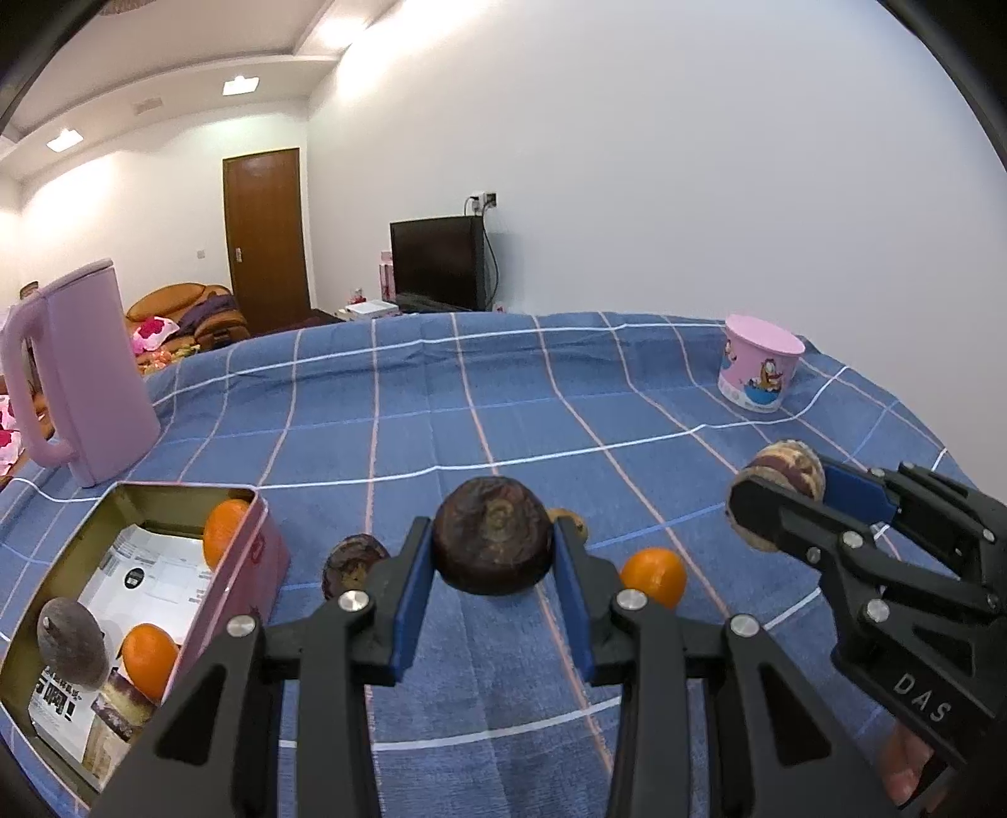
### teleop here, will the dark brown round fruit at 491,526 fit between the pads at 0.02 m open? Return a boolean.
false

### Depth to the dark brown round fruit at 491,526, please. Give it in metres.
0.110 m

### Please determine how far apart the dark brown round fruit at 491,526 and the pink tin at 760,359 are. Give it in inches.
14.5 in

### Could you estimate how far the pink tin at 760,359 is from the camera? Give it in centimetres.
32.7 cm

